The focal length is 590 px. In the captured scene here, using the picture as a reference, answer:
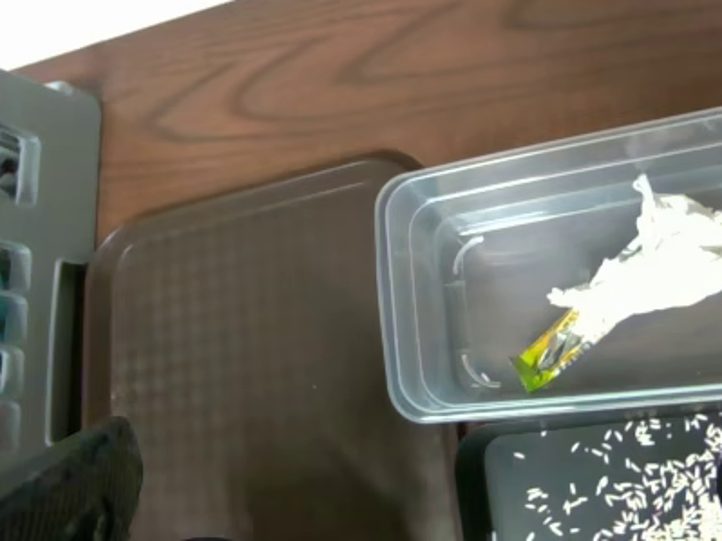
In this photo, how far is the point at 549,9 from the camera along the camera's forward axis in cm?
41.3

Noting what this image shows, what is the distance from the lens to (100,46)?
59.1 cm

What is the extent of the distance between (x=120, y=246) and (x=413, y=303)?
1.019 ft

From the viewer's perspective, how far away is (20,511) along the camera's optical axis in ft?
0.231

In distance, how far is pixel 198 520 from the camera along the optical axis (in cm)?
44.5

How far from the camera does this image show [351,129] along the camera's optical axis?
45.9 centimetres

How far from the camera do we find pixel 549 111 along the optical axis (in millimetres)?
398

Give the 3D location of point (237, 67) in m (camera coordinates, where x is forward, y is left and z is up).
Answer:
(0.517, 0.105, 0.176)

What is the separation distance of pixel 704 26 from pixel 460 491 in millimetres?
346

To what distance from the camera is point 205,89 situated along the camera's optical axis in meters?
0.527

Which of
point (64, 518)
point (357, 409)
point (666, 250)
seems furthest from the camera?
point (357, 409)

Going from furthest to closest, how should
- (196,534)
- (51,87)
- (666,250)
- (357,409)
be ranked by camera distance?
(51,87), (196,534), (357,409), (666,250)

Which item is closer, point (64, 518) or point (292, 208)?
point (64, 518)

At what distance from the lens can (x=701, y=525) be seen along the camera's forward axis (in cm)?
31.5

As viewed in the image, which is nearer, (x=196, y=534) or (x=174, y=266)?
(x=196, y=534)

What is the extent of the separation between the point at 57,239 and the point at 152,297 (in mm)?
93

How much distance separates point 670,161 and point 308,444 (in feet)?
0.987

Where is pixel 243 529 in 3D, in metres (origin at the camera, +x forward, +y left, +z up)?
(0.429, 0.081, -0.183)

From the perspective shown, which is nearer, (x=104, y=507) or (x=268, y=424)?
(x=104, y=507)

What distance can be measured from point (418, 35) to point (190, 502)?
393 millimetres

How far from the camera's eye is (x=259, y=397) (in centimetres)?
44.4

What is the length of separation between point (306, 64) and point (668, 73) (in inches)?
11.00

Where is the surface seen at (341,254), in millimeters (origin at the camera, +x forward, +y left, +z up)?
(440, 13, 12)
